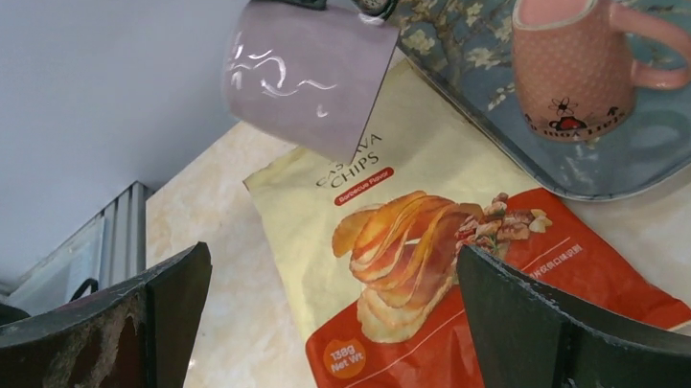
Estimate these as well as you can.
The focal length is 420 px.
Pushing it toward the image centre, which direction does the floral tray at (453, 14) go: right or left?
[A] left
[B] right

[A] left

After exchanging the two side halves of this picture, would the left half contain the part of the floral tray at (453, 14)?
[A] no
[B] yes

[B] yes

